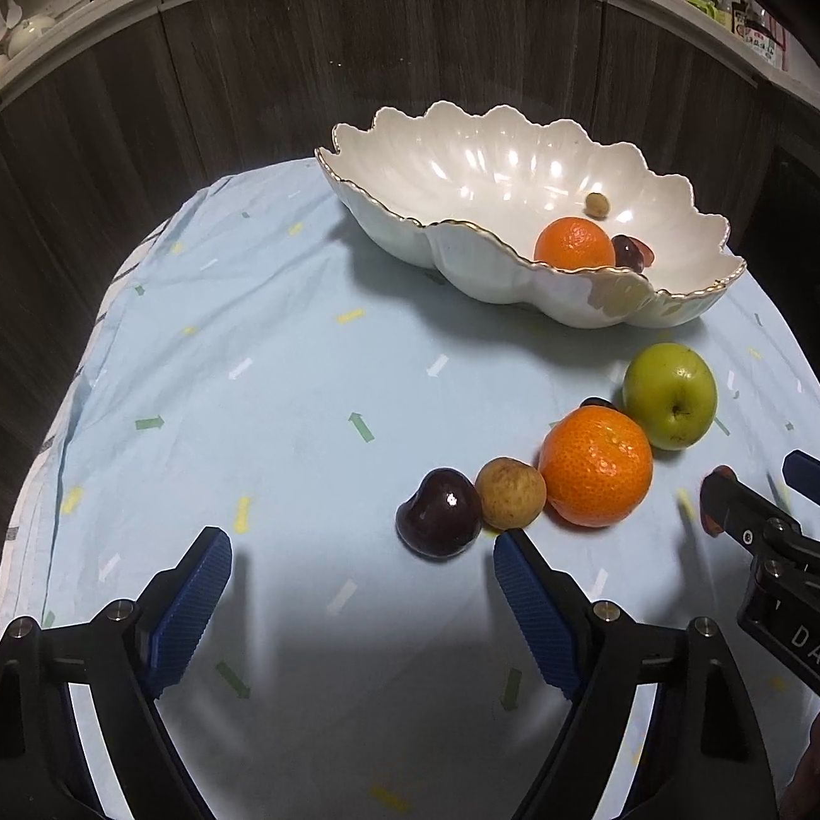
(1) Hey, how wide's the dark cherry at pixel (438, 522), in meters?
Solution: 0.029 meters.
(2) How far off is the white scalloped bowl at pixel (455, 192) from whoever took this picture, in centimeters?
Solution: 26.6 centimeters.
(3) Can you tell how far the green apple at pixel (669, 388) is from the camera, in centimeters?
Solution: 12.1 centimeters.
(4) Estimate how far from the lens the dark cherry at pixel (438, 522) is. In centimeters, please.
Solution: 11.8 centimeters.
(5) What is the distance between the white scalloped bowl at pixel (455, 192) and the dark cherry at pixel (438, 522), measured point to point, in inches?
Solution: 10.7 inches.
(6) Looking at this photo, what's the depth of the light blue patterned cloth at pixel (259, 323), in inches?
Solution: 7.8 inches.
